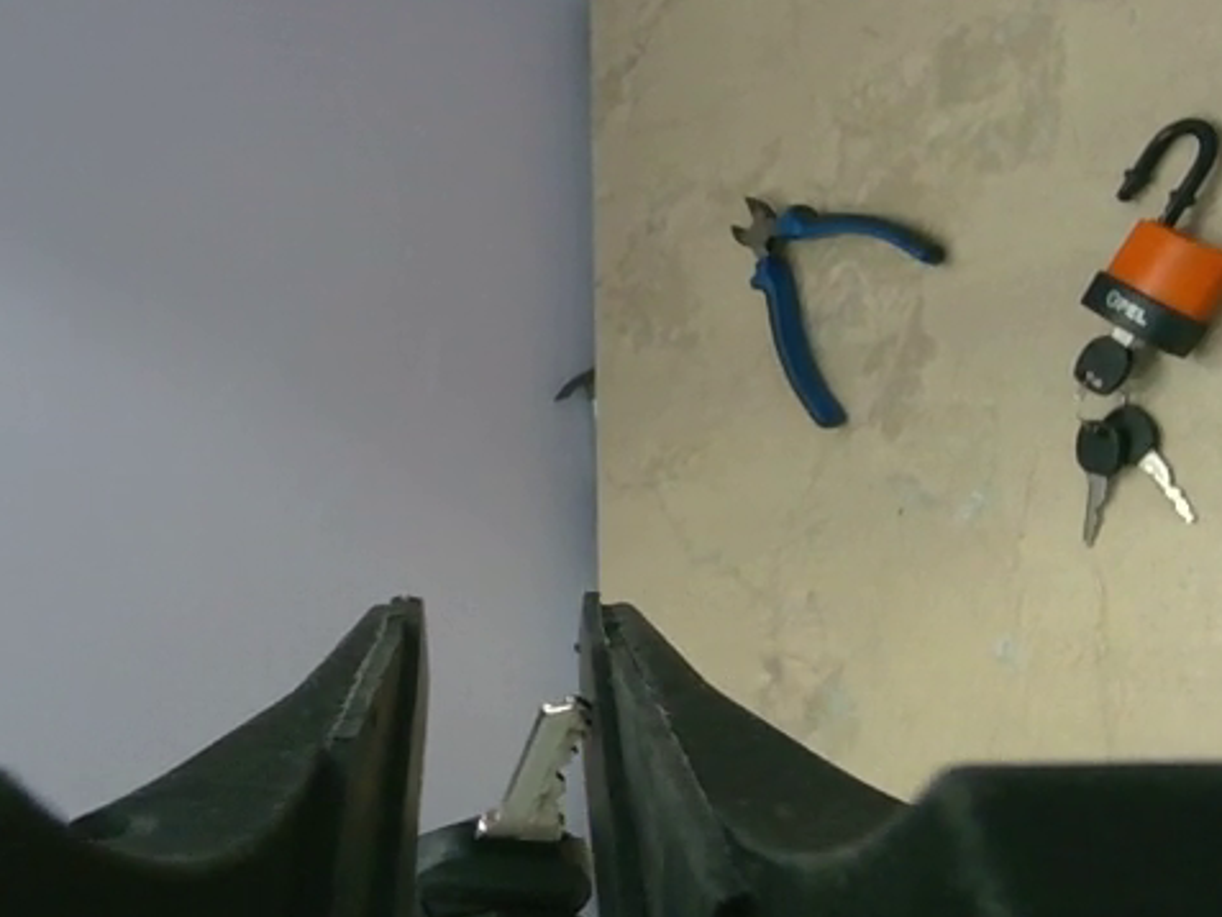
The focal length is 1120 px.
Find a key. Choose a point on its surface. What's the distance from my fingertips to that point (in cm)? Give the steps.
Where the fingertips would meet: pixel (505, 604), depth ~ 14.8 cm
Key: pixel (1128, 418), depth ~ 45.8 cm
Ahead = object depth - fingertip depth = 45.8 - 14.8 = 31.0 cm
Right of the fingertips ~ 25.4 cm
Down from the fingertips ~ -2.1 cm
Distance = sqrt(ahead**2 + right**2 + down**2) = sqrt(31.0**2 + 25.4**2 + (-2.1)**2) = 40.1 cm
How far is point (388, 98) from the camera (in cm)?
82.2
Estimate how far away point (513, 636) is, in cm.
80.7
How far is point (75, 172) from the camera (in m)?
0.704
